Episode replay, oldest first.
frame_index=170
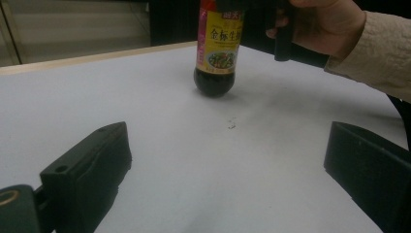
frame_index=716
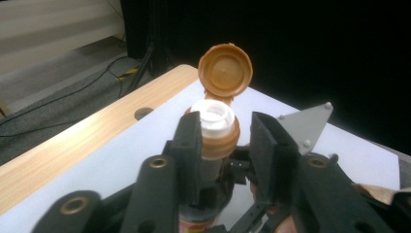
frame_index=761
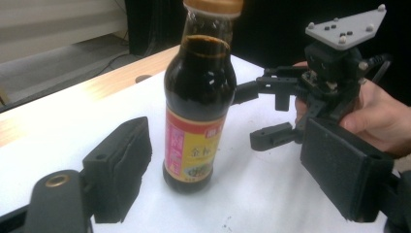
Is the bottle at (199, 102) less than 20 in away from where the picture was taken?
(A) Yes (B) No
A

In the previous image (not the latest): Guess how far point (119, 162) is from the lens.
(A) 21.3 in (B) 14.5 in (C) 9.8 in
B

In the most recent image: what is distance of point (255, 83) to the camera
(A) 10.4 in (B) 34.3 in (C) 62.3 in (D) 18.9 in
A

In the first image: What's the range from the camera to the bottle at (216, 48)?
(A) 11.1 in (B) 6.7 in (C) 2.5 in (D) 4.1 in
A

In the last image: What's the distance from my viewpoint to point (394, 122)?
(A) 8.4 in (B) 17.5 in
A

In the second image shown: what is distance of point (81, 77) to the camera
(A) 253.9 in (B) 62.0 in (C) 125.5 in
B

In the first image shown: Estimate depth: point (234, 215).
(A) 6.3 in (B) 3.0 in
A

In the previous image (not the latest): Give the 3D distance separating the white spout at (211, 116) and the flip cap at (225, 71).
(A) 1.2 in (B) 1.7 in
B

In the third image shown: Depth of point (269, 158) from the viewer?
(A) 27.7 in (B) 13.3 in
B

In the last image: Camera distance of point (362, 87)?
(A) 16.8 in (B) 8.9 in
B

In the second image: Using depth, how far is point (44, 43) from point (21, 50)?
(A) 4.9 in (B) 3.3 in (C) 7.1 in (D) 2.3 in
A

